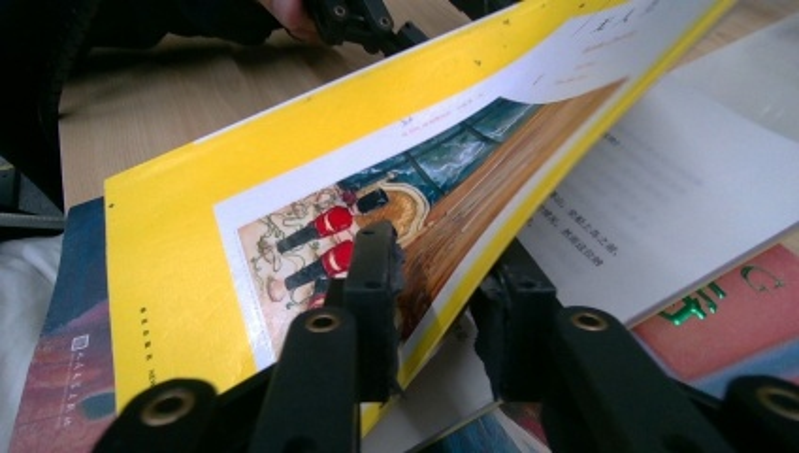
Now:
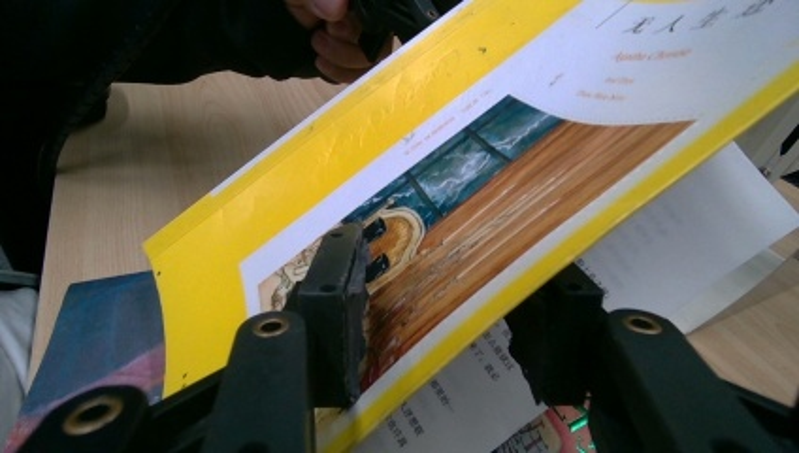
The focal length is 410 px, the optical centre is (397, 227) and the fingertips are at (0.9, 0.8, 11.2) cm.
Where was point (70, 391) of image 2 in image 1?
[85, 312]
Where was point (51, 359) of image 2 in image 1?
[64, 280]
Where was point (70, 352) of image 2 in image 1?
[80, 272]
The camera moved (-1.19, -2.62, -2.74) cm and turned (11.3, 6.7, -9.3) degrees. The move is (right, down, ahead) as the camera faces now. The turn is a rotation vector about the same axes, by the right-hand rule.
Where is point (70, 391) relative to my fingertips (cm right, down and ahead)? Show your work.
Same point in image 1: (85, 312)
Lens distortion: small
Without the rotation = (85, 312) rotated by (-11.3, -6.7, 9.3) degrees = (-38, 349)
Parallax in x = -38 - 70 = -108 px
Pixels from centre = -38 - 397 = -435 px
Depth = (focal length * move right - pixels from centre * move ahead) / parallax = (410 * (-1.19) - (-435) * (-2.74)) / (-108) = (-487.9 - 1191.9) / (-108) = -1679.8 / (-108) = 15.6 cm
Right of the camera ≈ -12.6 cm
Down from the camera ≈ 6.3 cm
Offset = (right, down, depth) - fingertips = (-12.6, 6.3, 15.6) - (0.9, 0.8, 11.2) = (-13.5, 5.5, 4.4) cm
If I closed now, would that point be between the fingertips? no
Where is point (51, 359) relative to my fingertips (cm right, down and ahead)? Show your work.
Same point in image 1: (64, 280)
Lens distortion: small
Without the rotation = (64, 280) rotated by (-11.3, -6.7, 9.3) degrees = (-51, 308)
Parallax in x = -51 - 51 = -102 px
Pixels from centre = -51 - 397 = -448 px
Depth = (focal length * move right - pixels from centre * move ahead) / parallax = (410 * (-1.19) - (-448) * (-2.74)) / (-102) = (-487.9 - 1227.52) / (-102) = -1715.42 / (-102) = 16.8 cm
Right of the camera = (x - centre x) * depth / focal length = (51 - 397) * 16.8 / 410 = -14.2 cm
Down from the camera = (y - centre y) * depth / focal length = (359 - 227) * 16.8 / 410 = 5.4 cm
Offset = (right, down, depth) - fingertips = (-14.2, 5.4, 16.8) - (0.9, 0.8, 11.2) = (-15.1, 4.6, 5.6) cm
If I closed now, would that point be between the fingertips? no
